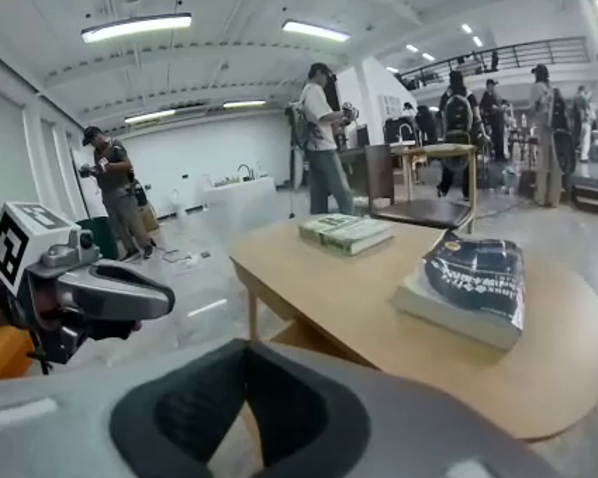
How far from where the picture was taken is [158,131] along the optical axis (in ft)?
13.449

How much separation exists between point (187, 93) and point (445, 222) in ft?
17.157

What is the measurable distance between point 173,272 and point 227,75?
13.921 ft

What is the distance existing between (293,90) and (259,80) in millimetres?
1154

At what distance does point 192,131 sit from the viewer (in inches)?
175.94

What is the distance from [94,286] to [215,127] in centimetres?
575.3

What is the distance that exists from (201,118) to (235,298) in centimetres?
513.0

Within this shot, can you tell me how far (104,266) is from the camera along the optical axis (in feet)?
0.532

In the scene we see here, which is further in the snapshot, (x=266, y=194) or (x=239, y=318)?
(x=266, y=194)

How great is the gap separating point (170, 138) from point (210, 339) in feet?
17.188

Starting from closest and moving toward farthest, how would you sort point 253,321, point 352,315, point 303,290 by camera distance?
point 352,315, point 303,290, point 253,321

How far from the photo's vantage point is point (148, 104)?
10.921 ft

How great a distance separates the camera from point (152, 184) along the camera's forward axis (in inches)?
168.60

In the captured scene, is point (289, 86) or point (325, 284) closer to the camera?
point (325, 284)

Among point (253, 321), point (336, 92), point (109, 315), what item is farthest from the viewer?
point (336, 92)

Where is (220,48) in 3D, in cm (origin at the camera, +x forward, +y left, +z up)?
(254.7, 109.4, 310.3)

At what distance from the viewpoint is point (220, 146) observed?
486.1 centimetres

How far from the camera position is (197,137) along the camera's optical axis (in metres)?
4.558

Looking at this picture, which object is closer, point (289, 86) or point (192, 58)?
point (192, 58)

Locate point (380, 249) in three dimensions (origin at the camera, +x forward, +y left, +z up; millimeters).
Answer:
(552, -211, -27)

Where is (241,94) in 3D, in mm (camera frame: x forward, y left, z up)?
(4427, 1255, 3539)

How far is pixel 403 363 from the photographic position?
244 mm

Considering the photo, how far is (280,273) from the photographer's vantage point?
1.669 feet
